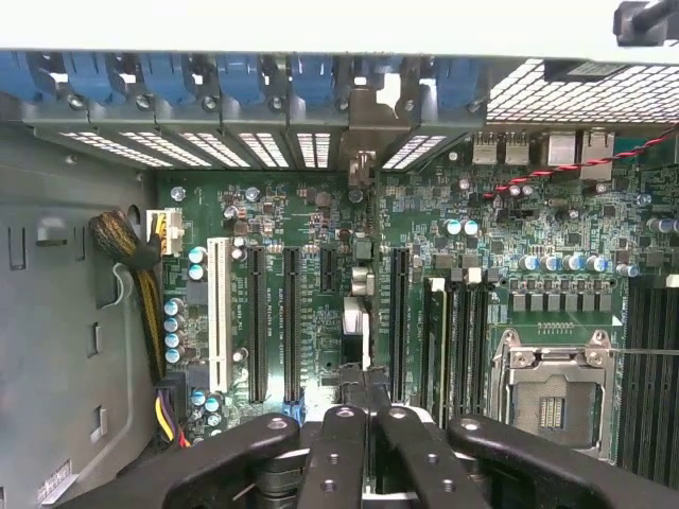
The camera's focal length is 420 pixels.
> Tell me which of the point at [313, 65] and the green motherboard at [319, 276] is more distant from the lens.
the green motherboard at [319, 276]
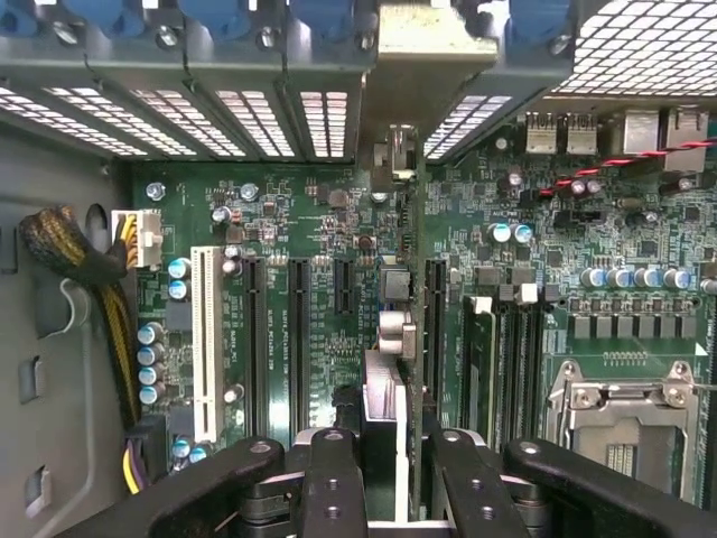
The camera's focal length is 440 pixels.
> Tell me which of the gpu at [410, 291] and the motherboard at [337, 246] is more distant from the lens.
the motherboard
